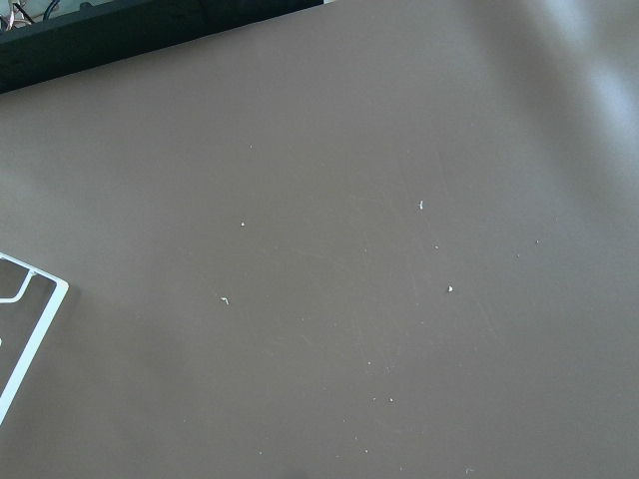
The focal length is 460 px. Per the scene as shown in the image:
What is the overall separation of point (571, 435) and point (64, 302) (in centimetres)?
40.3

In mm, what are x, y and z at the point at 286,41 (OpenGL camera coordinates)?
(-30, 178, -412)

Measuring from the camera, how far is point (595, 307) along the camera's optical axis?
0.360 metres

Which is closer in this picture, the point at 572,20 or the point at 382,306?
the point at 382,306

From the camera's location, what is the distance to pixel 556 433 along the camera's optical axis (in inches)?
13.49

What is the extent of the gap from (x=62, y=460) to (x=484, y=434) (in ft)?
1.038

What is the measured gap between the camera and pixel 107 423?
0.352 m

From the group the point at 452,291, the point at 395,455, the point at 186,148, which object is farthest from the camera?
the point at 186,148

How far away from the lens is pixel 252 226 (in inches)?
14.93

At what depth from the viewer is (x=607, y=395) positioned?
0.347 m

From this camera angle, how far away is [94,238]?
0.380 m

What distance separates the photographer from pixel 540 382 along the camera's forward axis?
350mm

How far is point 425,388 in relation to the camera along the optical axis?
351mm

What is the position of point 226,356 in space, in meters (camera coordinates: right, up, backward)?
(-0.073, -0.089, -0.359)

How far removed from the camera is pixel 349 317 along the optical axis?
0.363 m

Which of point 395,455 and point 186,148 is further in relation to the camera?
point 186,148

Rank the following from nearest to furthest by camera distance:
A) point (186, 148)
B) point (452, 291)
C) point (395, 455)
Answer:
point (395, 455), point (452, 291), point (186, 148)

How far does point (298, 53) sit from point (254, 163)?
10.8 cm

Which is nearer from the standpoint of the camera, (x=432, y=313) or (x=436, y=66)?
(x=432, y=313)

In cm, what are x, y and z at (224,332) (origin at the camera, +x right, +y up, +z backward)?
(-7.5, -7.1, -36.3)

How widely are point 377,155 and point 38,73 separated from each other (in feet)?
0.992

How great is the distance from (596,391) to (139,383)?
13.65 inches

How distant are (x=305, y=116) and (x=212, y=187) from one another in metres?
0.099
